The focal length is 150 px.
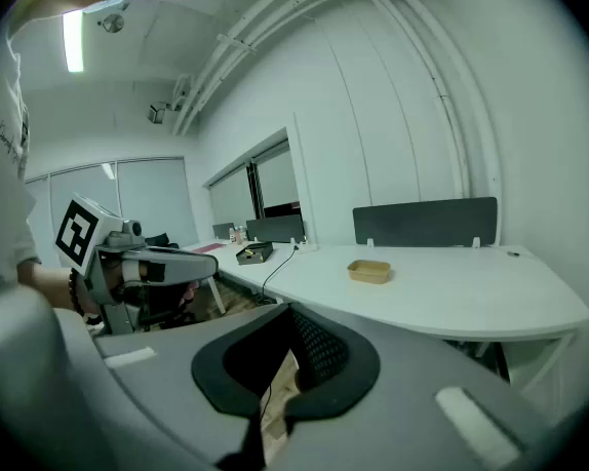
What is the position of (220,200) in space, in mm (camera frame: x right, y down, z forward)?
(-1294, -602, 2490)

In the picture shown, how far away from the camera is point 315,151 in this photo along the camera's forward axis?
1.088m

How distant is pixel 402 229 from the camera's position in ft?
2.502

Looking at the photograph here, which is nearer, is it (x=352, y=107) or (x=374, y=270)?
(x=374, y=270)

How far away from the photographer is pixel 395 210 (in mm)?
761

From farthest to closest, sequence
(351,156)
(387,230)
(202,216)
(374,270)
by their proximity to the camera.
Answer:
(202,216) > (351,156) > (387,230) > (374,270)

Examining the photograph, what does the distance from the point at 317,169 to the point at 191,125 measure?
3019 millimetres

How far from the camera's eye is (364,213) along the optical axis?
2.886 ft

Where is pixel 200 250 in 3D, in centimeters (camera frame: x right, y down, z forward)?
(-117.3, 20.2, 175.6)

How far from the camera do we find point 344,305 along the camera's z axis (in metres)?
0.489

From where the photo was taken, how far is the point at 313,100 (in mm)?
962

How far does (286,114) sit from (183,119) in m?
2.044

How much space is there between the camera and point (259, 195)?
1.857 metres

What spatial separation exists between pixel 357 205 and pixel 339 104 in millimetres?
742

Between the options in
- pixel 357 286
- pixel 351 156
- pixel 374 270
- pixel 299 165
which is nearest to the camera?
pixel 357 286

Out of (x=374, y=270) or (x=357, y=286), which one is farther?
(x=374, y=270)

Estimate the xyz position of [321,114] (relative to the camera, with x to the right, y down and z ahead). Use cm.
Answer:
(21.0, -90.2, 96.6)

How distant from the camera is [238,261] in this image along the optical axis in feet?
3.411

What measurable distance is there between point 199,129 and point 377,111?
307.0 centimetres

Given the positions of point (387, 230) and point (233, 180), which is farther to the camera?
point (233, 180)

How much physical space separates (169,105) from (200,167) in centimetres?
128.8

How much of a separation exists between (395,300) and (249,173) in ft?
6.412

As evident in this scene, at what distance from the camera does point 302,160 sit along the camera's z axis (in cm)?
116.0
